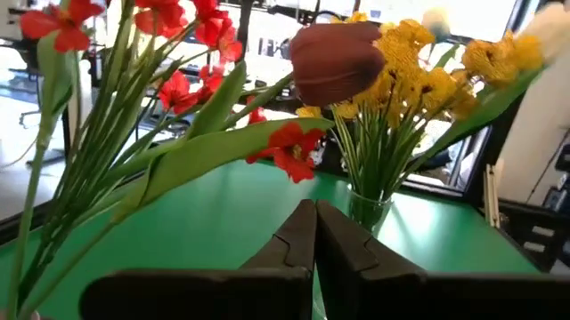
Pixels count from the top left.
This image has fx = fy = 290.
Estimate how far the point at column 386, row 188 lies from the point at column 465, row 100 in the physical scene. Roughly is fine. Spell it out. ninety-one millimetres
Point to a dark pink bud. column 337, row 58
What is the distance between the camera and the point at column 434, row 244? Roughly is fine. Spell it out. four hundred ninety-nine millimetres
